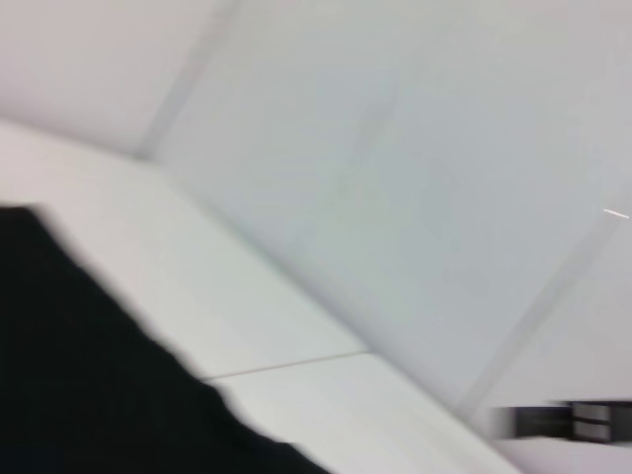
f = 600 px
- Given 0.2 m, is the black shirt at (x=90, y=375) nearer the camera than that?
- No.
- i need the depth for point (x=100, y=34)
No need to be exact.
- About 0.95 m.
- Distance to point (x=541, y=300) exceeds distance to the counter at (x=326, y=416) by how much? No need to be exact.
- About 0.21 m.
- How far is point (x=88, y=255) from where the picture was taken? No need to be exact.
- About 0.65 m.
